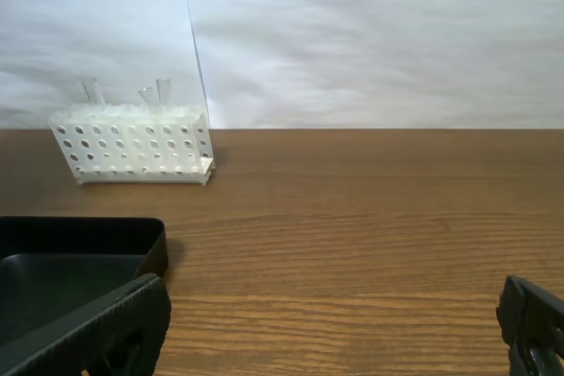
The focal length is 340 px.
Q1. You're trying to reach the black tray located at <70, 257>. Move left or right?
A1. left

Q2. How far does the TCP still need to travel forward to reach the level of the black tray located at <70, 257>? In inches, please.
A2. 7.6 inches

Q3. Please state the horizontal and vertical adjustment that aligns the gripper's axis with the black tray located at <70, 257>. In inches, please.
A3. 10.6 inches left, 5.9 inches down

